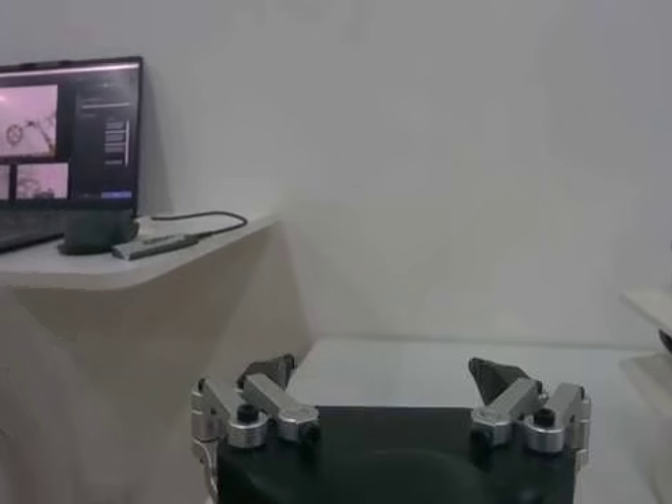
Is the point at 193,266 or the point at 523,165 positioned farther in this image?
the point at 193,266

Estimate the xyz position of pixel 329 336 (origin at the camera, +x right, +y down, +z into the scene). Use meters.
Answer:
(-0.010, 0.138, 0.744)

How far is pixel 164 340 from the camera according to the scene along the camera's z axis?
830mm

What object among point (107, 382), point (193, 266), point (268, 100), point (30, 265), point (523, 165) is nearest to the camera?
point (30, 265)

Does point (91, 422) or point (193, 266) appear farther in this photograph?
point (91, 422)

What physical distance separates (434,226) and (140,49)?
55.2 cm

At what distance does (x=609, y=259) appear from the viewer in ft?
2.012

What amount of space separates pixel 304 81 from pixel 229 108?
0.131 meters

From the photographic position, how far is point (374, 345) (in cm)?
69.5

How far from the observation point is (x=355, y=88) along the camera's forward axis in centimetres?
66.6

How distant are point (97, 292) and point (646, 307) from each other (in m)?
0.854

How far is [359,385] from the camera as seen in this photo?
0.592m

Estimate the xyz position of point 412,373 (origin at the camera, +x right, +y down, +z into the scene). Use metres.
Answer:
(0.105, 0.164, 0.606)

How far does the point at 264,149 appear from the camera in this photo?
0.718 m

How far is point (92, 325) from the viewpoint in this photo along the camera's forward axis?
86.7cm

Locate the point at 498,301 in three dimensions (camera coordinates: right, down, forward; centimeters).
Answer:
(24.6, 7.5, 66.3)

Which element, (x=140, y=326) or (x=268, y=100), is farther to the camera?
(x=140, y=326)

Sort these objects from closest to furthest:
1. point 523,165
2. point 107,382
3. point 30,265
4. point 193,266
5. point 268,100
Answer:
point 30,265 → point 523,165 → point 268,100 → point 193,266 → point 107,382

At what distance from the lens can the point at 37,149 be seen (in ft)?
2.584

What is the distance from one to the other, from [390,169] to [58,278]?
442mm

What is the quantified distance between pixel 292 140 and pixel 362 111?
11.7 centimetres

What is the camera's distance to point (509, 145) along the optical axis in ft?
2.044

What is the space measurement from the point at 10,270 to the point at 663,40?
2.613 feet
